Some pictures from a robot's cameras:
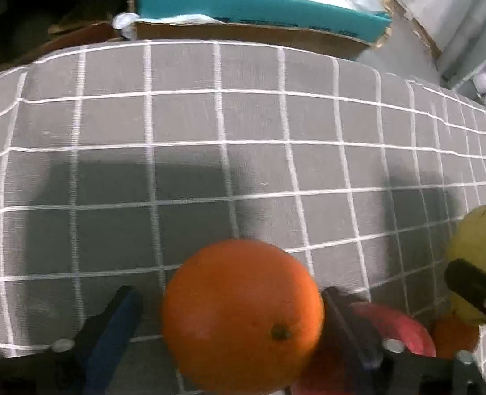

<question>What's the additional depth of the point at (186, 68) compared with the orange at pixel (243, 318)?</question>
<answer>Roughly 2.6 inches</answer>
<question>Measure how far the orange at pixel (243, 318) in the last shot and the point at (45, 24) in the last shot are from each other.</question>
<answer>Roughly 28.3 inches</answer>
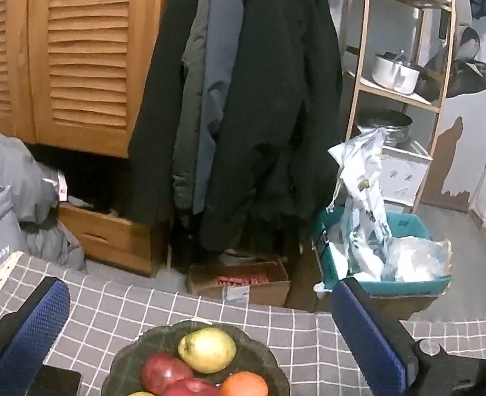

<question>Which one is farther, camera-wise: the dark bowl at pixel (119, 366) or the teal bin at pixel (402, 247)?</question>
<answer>The teal bin</answer>
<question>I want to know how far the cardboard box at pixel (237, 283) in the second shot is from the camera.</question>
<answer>Roughly 36.3 inches</answer>
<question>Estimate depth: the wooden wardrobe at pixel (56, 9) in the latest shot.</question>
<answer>Roughly 23.0 inches</answer>
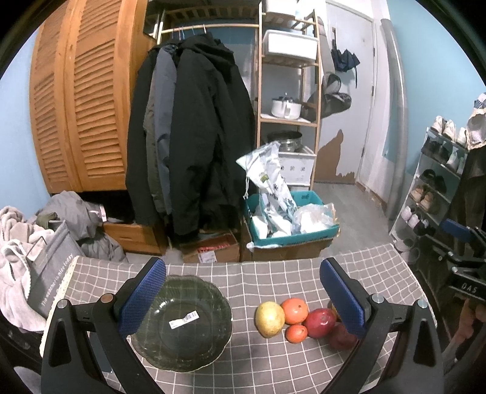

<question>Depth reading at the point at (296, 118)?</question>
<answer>Roughly 31.9 inches</answer>
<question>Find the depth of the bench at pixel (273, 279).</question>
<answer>Roughly 18.3 inches</answer>
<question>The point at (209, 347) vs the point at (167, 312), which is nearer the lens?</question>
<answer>The point at (209, 347)</answer>
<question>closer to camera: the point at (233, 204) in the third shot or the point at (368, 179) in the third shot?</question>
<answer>The point at (233, 204) in the third shot</answer>
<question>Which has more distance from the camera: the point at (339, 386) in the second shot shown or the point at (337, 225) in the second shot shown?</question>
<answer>The point at (337, 225) in the second shot shown</answer>
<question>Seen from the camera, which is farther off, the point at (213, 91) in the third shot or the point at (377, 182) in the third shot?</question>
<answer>The point at (377, 182) in the third shot</answer>
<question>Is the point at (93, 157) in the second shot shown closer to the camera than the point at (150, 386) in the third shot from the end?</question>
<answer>No</answer>
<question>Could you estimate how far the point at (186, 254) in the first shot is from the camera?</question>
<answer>Roughly 5.1 inches</answer>
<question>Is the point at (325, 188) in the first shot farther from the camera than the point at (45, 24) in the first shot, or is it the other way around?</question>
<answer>The point at (45, 24) in the first shot</answer>
